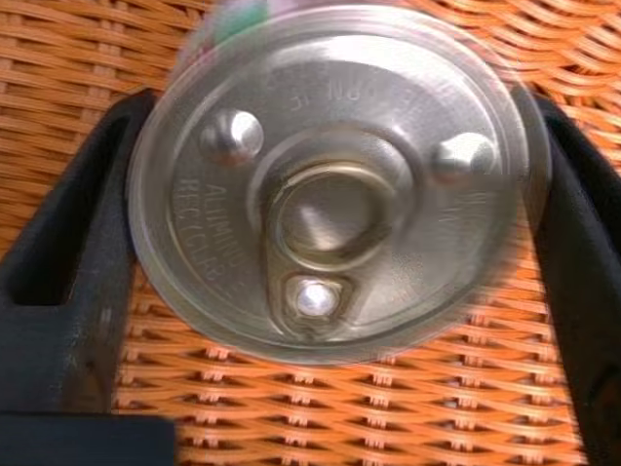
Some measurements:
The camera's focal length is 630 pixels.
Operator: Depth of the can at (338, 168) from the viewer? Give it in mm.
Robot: Roughly 96 mm.
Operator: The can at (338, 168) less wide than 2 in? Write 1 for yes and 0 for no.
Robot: 0
